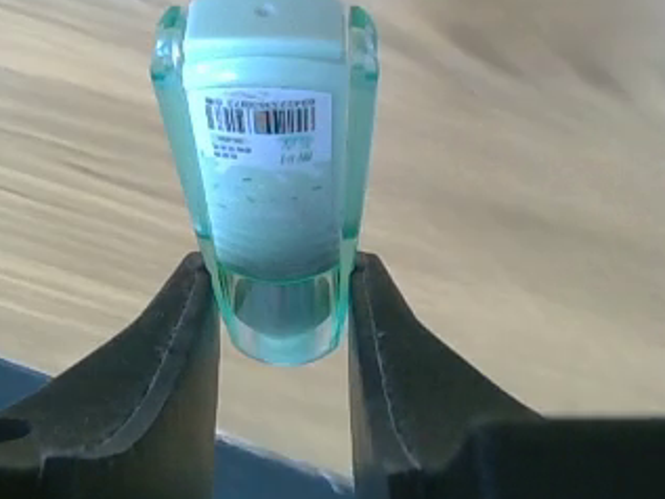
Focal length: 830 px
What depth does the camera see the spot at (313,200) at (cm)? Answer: 11.1
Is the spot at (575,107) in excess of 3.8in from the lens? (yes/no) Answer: Yes.
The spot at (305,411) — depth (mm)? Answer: 288
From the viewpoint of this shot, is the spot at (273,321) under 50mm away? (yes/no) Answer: No.
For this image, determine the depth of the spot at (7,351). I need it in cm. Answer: 32.1
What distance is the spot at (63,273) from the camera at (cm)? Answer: 27.9
